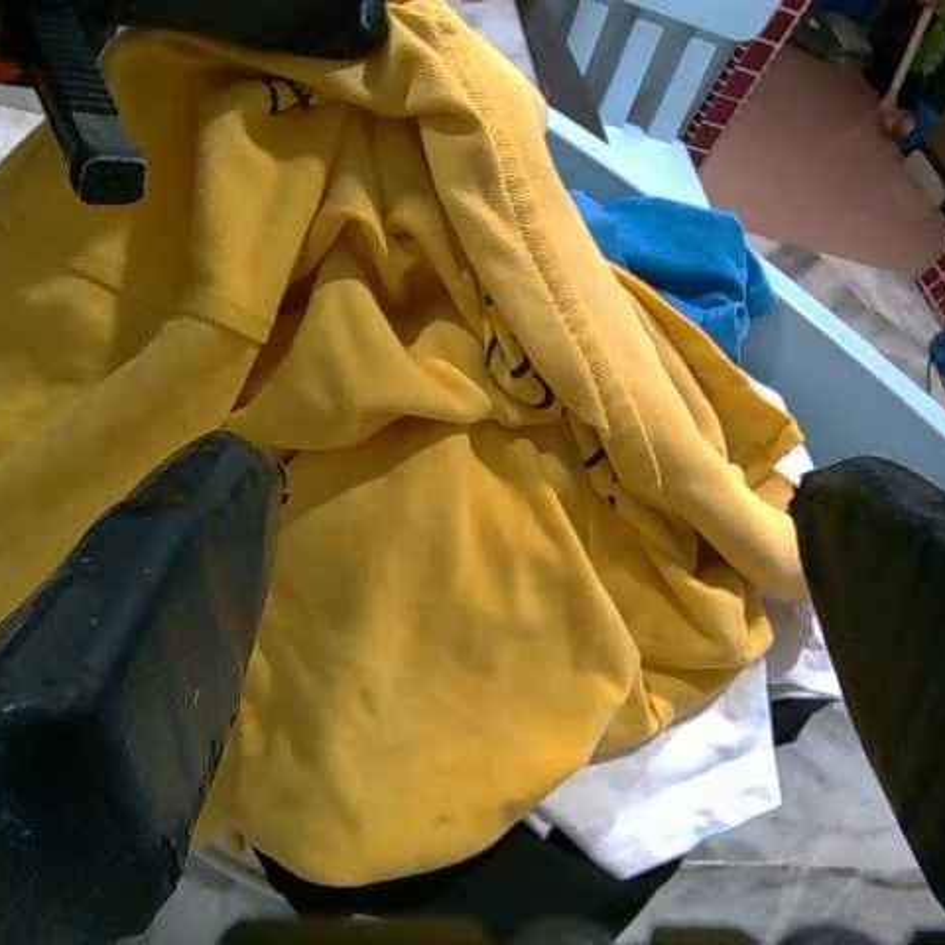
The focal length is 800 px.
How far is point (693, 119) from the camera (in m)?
1.326
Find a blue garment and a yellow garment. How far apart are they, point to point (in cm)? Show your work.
Blue garment: pixel (686, 251), depth ≈ 39.7 cm
Yellow garment: pixel (357, 276), depth ≈ 20.8 cm
Offset in the image plane ≈ 14.7 cm
Depth offset = 39.7 - 20.8 = 18.9 cm
Total distance = √(offset in the image plane² + depth offset²) = √(14.7² + 18.9²) = 23.9 cm
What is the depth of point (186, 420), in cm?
20.1
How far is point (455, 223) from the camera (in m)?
0.209
